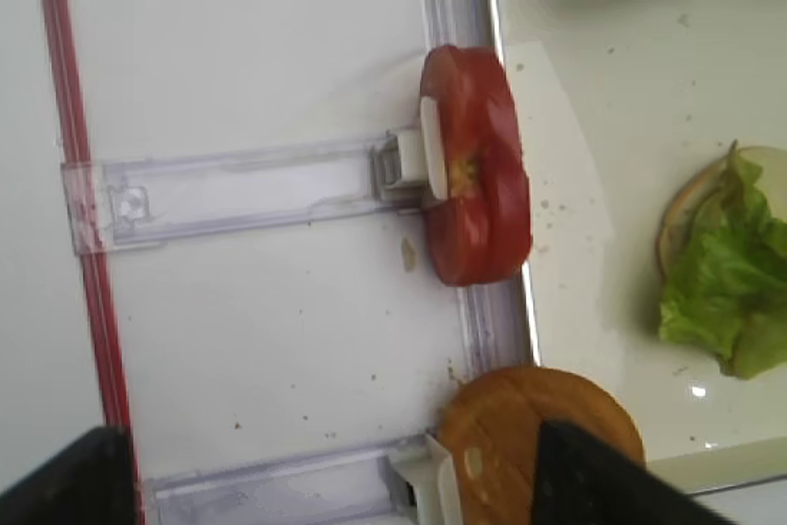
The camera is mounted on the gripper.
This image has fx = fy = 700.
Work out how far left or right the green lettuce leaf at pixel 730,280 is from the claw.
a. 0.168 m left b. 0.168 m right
b

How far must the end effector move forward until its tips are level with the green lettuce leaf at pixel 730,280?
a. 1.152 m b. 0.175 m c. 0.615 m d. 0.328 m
b

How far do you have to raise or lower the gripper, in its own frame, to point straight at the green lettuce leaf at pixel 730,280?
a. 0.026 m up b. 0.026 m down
b

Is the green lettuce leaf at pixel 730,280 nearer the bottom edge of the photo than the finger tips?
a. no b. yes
a

